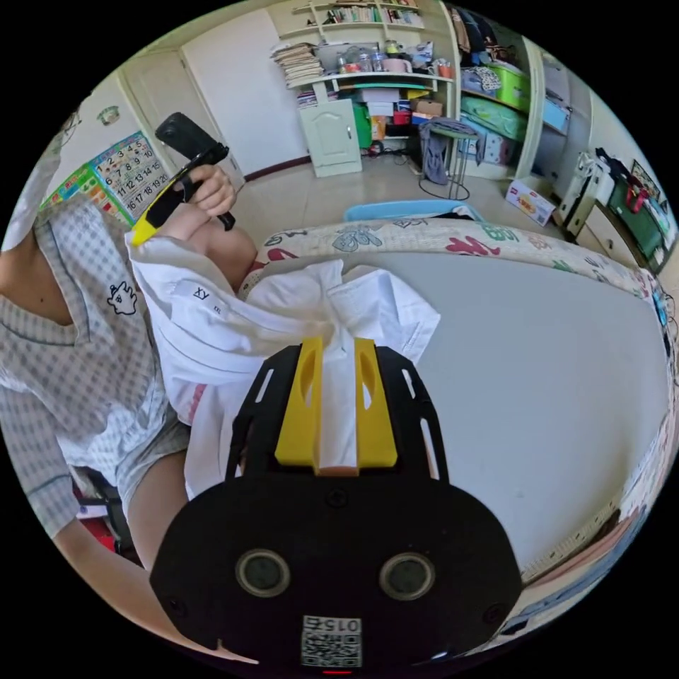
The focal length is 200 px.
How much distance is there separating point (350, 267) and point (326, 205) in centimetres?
263.6

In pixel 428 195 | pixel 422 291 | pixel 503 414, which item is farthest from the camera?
pixel 428 195

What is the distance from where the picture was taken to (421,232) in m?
0.639

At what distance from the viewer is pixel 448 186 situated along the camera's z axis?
2.332 m

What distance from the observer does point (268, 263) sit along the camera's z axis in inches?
28.60

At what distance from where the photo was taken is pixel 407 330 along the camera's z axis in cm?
50.8

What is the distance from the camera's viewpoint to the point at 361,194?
2523 mm

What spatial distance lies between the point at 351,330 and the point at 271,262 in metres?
0.463

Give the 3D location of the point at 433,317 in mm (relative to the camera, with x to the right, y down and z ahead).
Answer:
(250, -81, 510)

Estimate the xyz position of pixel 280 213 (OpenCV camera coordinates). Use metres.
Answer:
(-0.958, -2.056, 2.634)

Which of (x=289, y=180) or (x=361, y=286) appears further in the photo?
(x=289, y=180)

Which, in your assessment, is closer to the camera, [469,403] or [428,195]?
[469,403]

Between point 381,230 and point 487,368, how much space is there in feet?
2.022

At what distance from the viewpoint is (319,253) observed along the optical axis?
2.320ft

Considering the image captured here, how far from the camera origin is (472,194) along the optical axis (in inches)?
85.30

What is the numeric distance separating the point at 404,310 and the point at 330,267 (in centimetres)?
25.8

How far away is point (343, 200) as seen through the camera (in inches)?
98.61

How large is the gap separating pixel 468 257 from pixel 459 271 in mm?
85

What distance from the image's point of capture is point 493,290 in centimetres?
51.3

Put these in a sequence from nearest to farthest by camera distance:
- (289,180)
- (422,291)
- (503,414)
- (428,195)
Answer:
(503,414), (422,291), (428,195), (289,180)

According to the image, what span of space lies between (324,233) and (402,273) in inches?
16.64

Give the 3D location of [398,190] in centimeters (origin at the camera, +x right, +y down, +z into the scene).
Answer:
(85.8, -236.9, 243.7)
